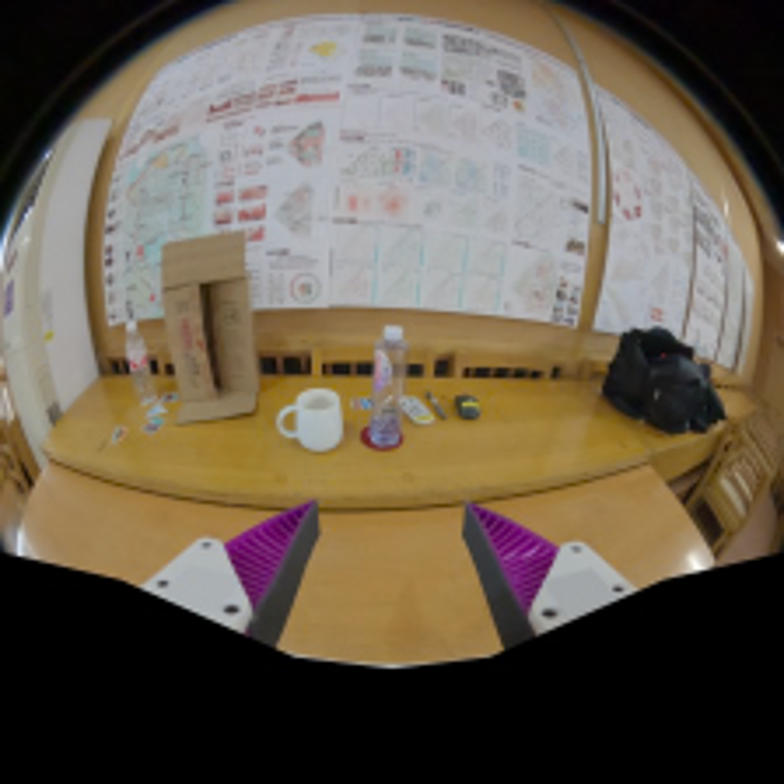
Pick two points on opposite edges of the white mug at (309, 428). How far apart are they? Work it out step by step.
True size ≈ 11.4 cm
Opposite edges: (309, 390), (309, 449)
Size in the image = 449 - 390 = 59 px
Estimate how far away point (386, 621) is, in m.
0.332
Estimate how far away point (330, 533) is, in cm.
46.3
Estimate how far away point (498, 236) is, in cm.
76.3
